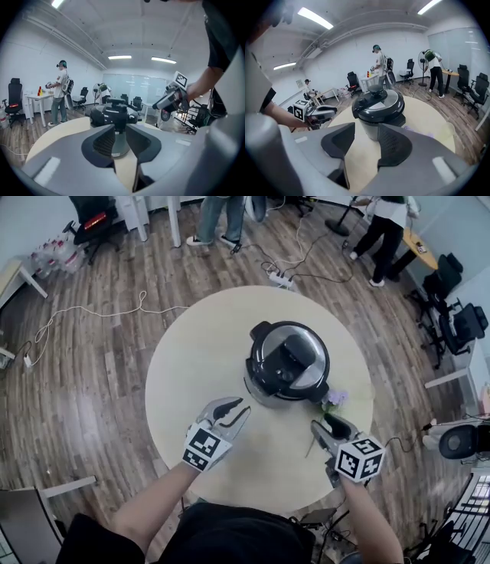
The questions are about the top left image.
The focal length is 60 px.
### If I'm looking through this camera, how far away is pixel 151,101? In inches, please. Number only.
139.7

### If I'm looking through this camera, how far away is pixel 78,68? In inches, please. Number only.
96.6

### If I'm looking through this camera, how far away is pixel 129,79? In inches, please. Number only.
153.3

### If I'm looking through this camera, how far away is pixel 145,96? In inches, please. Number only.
143.5

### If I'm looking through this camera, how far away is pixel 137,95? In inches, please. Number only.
149.1

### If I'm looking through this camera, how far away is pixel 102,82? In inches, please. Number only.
175.4

